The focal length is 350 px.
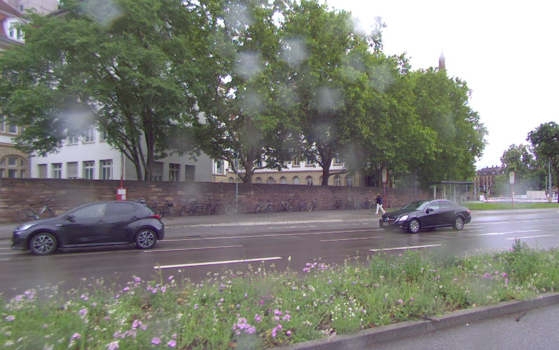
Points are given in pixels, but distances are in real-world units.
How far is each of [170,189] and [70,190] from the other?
540 cm

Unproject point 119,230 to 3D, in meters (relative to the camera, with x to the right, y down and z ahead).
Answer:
(-4.74, 1.59, 10.67)

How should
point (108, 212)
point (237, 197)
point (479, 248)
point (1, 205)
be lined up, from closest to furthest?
point (479, 248) → point (108, 212) → point (1, 205) → point (237, 197)

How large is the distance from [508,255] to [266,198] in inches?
860

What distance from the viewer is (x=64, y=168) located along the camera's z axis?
32.8 metres

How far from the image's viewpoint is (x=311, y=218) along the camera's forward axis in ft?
70.2

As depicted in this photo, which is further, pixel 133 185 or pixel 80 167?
pixel 80 167

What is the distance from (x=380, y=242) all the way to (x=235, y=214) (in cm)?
1827

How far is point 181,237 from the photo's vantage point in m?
23.3

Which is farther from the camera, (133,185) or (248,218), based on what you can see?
(133,185)

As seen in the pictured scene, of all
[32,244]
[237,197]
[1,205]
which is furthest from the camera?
[237,197]

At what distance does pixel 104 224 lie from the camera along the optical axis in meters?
10.5

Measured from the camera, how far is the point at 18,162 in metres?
35.2

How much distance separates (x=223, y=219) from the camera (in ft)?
65.4

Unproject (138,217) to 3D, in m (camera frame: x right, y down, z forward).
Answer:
(-4.33, 1.27, 11.04)

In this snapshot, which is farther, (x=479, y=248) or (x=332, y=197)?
(x=332, y=197)

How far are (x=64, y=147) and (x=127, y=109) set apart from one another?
16958 mm

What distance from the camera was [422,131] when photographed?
29.3m

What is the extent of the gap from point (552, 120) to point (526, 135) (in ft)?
11.1

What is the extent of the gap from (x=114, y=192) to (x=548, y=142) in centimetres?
5238

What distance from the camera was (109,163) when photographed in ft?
99.0

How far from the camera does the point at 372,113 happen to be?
25835 millimetres

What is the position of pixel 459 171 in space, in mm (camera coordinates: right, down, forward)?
(28611, -495, 53689)
